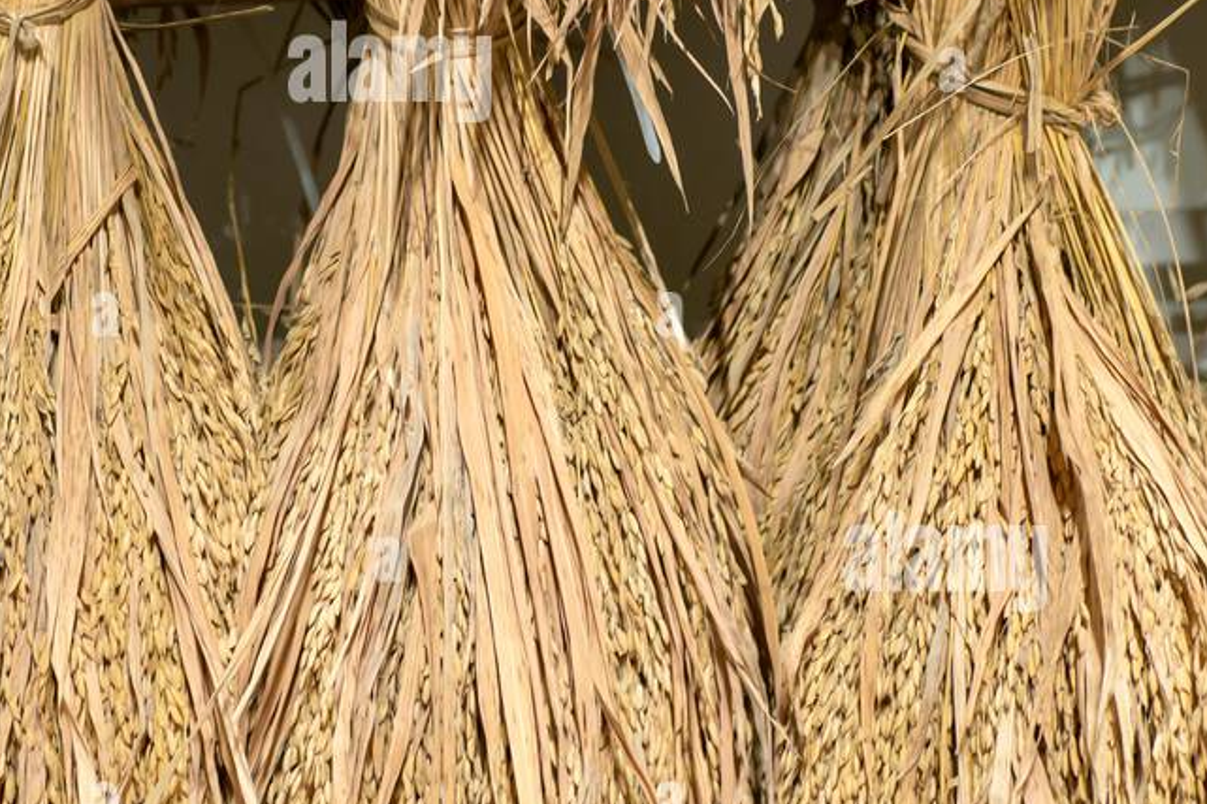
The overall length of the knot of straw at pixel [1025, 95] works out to 8.1 centimeters.
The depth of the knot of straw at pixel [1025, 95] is 116.4 centimeters.
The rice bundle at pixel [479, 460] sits 113.2 centimeters from the camera.
